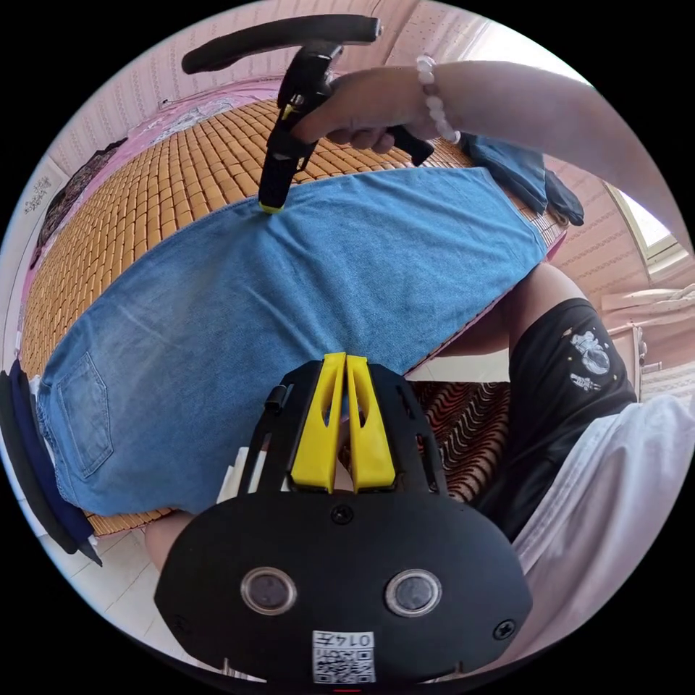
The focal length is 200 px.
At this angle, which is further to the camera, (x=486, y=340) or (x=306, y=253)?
(x=486, y=340)

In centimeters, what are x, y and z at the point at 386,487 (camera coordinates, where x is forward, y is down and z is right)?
(6.0, 4.5, 1.3)

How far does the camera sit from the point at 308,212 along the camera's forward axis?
190 millimetres

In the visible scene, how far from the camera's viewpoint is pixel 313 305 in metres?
0.166

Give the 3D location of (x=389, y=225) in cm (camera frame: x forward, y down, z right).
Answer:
(20.3, -14.7, 4.5)

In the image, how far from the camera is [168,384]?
0.432 ft

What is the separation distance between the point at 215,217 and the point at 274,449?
256 millimetres

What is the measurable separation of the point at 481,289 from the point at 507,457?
0.203 metres

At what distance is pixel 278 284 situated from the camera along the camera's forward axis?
0.539ft

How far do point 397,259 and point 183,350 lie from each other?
221 millimetres

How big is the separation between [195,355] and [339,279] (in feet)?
0.465

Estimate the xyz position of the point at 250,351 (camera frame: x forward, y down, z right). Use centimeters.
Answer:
(14.7, -0.2, -7.7)

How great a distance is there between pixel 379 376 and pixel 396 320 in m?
0.088

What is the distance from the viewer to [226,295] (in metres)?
0.157

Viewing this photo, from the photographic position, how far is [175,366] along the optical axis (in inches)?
5.38

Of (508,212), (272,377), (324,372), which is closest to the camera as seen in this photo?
(324,372)

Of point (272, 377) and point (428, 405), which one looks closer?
point (272, 377)

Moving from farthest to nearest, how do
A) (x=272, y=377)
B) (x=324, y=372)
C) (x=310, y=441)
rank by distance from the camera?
(x=272, y=377)
(x=324, y=372)
(x=310, y=441)

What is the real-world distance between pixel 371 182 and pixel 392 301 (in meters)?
0.192

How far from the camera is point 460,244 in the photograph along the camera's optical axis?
0.219m

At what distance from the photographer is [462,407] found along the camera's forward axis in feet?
0.990

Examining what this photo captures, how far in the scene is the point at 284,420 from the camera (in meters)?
0.079

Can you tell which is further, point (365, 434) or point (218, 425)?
point (218, 425)
